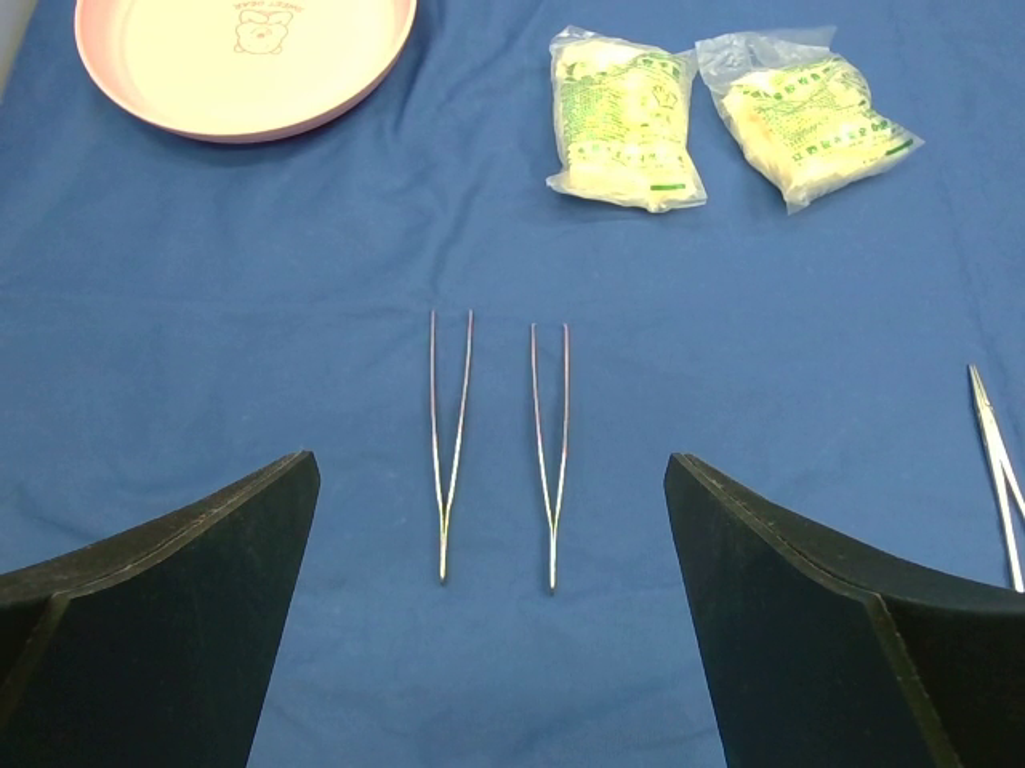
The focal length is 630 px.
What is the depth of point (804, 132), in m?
0.337
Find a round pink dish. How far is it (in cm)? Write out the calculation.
Location: (212, 71)
Edges: (88, 71), (388, 71)
Span in the image = 388 - 88 = 300 px
True span ≈ 17.6 cm
Depth = focal length × true span / span in the image = 630 × 17.6 / 300 = 37.0 cm
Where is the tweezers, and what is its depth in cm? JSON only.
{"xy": [998, 455], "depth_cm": 30.8}
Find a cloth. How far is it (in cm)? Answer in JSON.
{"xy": [215, 308], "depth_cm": 33.3}
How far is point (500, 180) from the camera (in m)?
0.358
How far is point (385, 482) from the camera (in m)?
0.303
